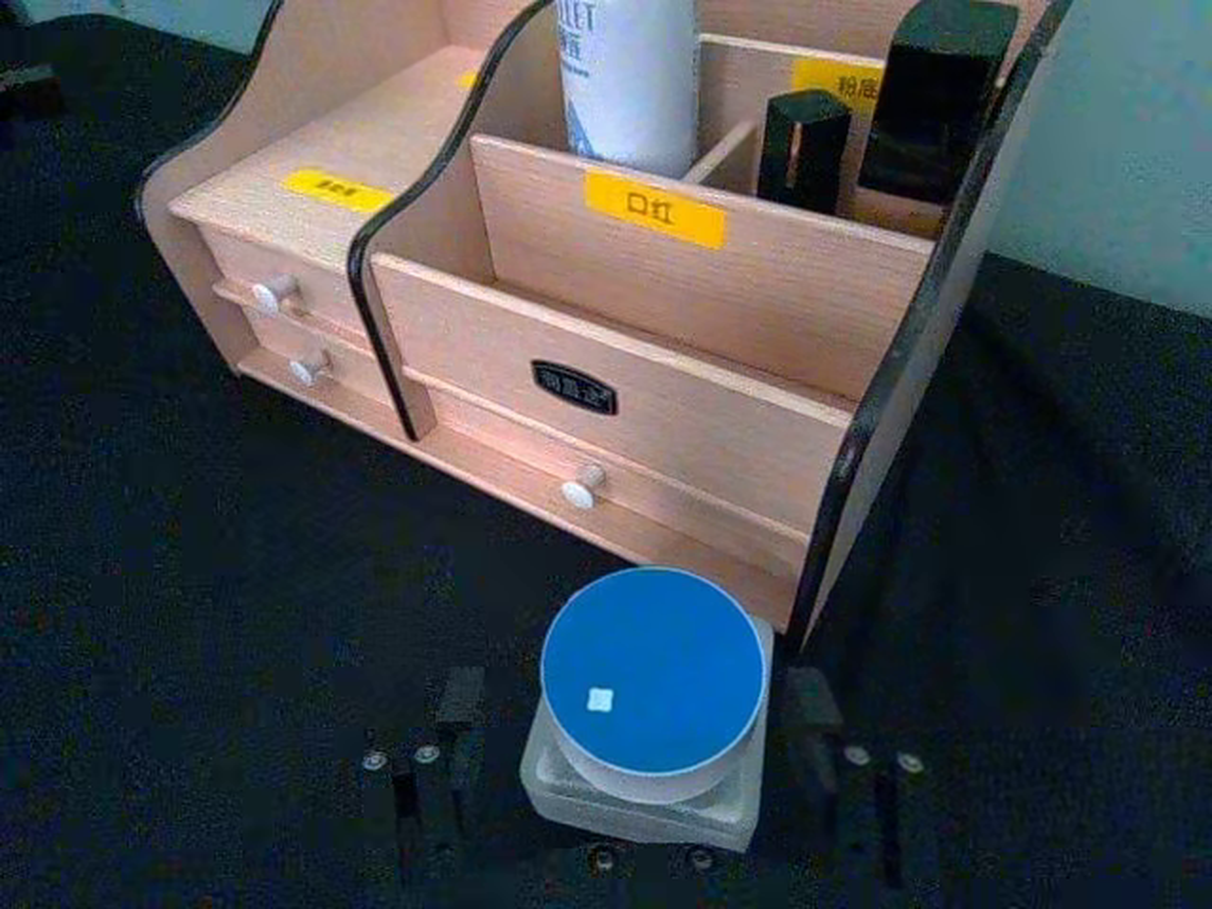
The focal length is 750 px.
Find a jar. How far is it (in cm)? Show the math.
Location: (656, 673)
Endpoints: (656, 569), (656, 803)
Size in the image = 803 - 569 = 234 px
Physical size: about 5.6 cm
Depth = focal length * physical size / size in the image = 750 * 5.6 / 234 = 17.9 cm
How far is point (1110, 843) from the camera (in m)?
0.191
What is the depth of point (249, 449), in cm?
31.1
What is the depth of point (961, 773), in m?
0.205
